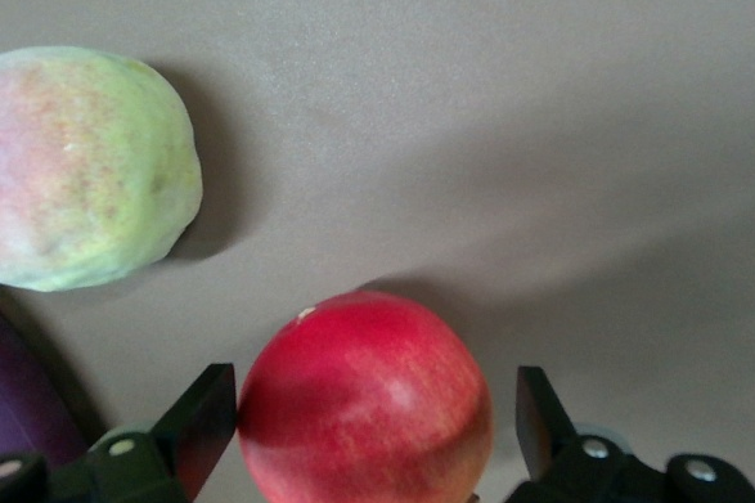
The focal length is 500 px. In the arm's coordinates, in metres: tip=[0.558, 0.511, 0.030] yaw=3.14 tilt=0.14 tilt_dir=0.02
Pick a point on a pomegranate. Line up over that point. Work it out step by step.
Pomegranate: at (364, 398)
Spot straight below the gripper: (382, 378)
Offset right in the picture ≈ 0.001 m
Offset up in the picture ≈ 0.011 m (as if seen from straight overhead; perspective puts the point's pixel below the landing spot)
Picture right, in the arm's axes = (cos(yaw), sin(yaw)) = (cos(3.14), sin(3.14)) = (-1.000, 0.002)
Picture up, in the arm's axes = (-sin(yaw), cos(yaw)) = (-0.002, -1.000)
Move = offset right × picture right + offset up × picture up = 0.001 × (-1.000, 0.002) + 0.011 × (-0.002, -1.000) = (-0.001, -0.011) m
Goal = tip + move = (0.558, 0.511) + (-0.001, -0.011) = (0.557, 0.500) m
Distance to move = √((-0.001)² + (-0.011)²) = 0.011 m
Lined up already (within 0.02 m)? 0.011 < 0.02, so yes
